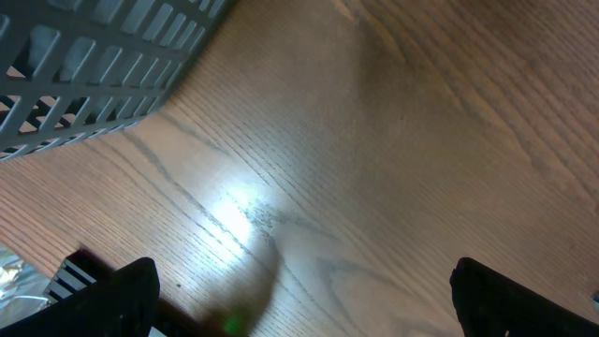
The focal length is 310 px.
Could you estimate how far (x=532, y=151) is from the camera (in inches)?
11.79

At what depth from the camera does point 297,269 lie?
34.4 cm

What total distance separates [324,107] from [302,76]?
0.123 feet

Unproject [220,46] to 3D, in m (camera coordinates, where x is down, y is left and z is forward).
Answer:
(-0.124, 0.082, 0.305)

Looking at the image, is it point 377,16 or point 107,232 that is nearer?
point 377,16

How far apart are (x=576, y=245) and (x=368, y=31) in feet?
1.009

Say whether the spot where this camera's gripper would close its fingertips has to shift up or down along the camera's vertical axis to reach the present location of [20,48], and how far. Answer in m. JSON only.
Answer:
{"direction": "up", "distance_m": 0.083}

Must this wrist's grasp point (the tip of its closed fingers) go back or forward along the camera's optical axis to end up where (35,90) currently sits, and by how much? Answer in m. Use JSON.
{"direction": "forward", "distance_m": 0.050}

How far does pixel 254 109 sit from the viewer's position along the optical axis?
0.314 meters

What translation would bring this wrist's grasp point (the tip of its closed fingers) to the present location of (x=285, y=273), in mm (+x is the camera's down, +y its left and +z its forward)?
(85, 17, 250)

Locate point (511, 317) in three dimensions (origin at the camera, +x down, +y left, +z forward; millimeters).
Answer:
(32, -45, 65)

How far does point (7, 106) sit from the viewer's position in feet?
0.481

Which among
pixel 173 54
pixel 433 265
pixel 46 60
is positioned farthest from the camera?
pixel 433 265

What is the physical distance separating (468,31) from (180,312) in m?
0.439

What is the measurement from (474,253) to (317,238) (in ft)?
0.554

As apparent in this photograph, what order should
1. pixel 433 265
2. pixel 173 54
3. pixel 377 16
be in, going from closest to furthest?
1. pixel 173 54
2. pixel 377 16
3. pixel 433 265

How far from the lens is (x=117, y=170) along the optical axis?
339 mm

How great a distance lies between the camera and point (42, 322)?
62 millimetres

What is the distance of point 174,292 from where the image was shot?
14.30 inches

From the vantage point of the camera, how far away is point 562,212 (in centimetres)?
30.8

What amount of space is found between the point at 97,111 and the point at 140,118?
0.075 metres

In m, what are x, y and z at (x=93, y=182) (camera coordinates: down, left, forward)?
(0.015, 0.239, 0.345)

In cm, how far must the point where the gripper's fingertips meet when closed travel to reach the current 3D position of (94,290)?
5.5

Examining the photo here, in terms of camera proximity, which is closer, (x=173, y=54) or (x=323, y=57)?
(x=173, y=54)

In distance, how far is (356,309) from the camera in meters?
0.347

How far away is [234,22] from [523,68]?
0.928 feet

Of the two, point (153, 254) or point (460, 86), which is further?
point (153, 254)
